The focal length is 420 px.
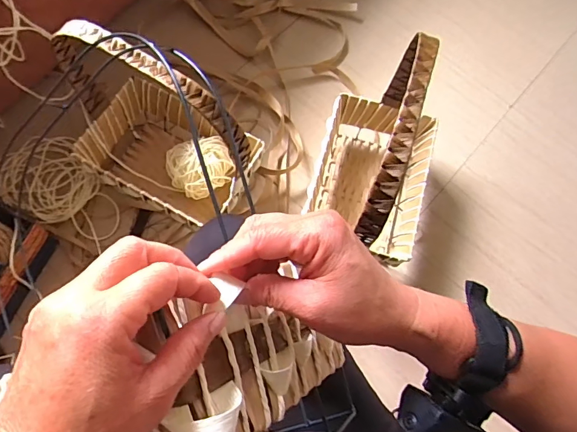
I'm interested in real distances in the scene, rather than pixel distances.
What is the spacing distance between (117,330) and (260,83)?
1029 millimetres

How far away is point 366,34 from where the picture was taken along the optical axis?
4.079 feet

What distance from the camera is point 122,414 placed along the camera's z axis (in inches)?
7.26

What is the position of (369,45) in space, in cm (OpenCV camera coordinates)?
(23.3, -49.5, 121.1)

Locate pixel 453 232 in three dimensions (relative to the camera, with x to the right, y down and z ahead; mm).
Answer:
(412, 41, 1049)

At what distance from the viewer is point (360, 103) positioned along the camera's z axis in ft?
3.196

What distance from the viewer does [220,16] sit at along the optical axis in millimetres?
1207

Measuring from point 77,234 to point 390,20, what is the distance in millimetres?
1056

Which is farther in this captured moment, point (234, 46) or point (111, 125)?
point (234, 46)

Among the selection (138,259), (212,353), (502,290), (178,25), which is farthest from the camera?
(178,25)

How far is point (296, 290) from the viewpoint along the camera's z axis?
0.257 metres

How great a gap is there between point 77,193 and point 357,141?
693 mm

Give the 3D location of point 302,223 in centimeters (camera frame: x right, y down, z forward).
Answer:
(0.8, 0.5, 25.1)

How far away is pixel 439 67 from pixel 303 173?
0.523 meters

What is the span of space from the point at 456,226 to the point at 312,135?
16.80 inches

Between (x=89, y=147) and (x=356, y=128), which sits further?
(x=356, y=128)

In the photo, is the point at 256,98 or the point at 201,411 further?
the point at 256,98

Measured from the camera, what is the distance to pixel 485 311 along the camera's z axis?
291 millimetres

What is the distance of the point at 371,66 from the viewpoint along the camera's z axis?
3.749 ft

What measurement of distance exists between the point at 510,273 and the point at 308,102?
2.185ft

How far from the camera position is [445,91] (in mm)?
1171

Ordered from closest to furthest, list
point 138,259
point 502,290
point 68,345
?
point 68,345 < point 138,259 < point 502,290

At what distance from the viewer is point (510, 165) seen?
45.47 inches
